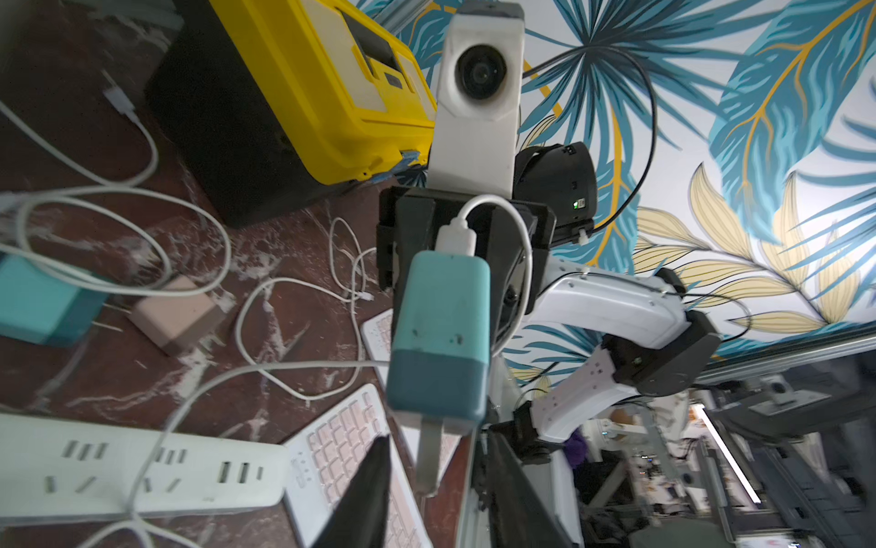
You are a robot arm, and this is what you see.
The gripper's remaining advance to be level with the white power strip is 49 mm.
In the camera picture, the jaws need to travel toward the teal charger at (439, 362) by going up.
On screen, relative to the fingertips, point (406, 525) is lower.
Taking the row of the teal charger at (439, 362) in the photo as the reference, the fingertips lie below it.
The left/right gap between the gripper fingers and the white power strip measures 191 mm left.
